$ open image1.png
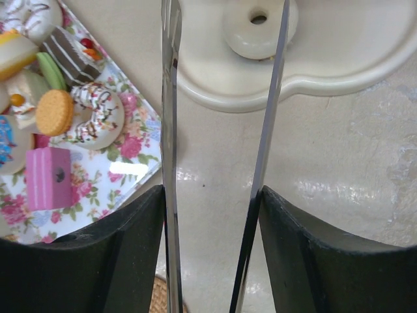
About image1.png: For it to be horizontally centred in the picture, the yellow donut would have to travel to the right.
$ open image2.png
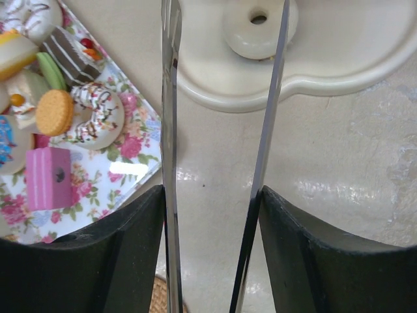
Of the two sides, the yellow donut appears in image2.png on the left.
